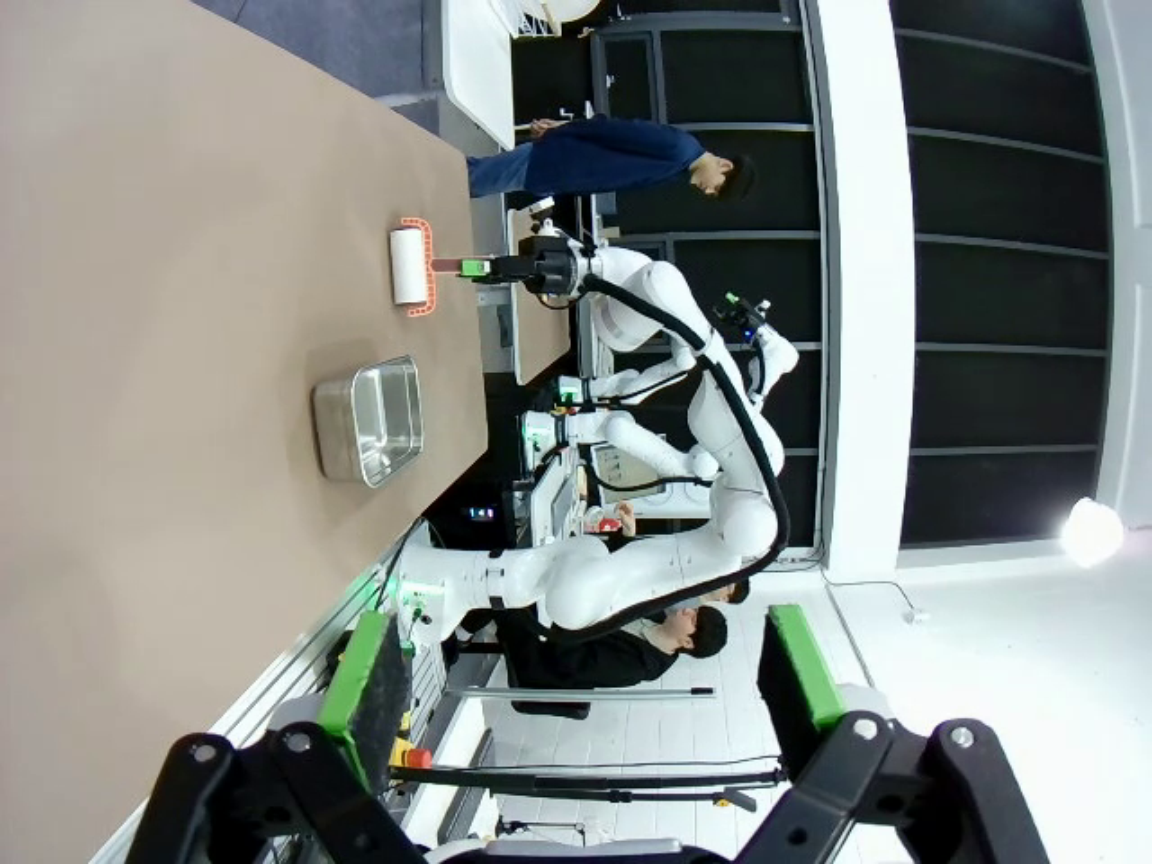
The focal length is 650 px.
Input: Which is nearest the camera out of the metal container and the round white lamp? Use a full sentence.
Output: The metal container and the round white lamp differ in depth, and the closer of them is the metal container.
